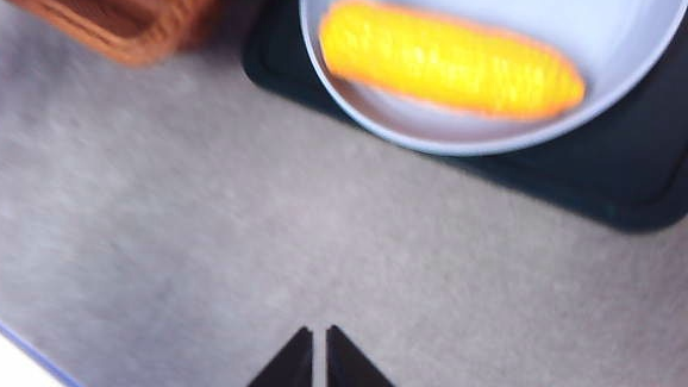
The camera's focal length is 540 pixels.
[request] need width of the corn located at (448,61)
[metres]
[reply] Approx. 0.044 m
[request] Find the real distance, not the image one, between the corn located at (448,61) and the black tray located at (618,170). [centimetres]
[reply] Approx. 9.9 cm
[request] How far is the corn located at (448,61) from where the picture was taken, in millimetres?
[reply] Approx. 261 mm
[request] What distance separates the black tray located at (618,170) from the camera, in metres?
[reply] Approx. 0.264 m
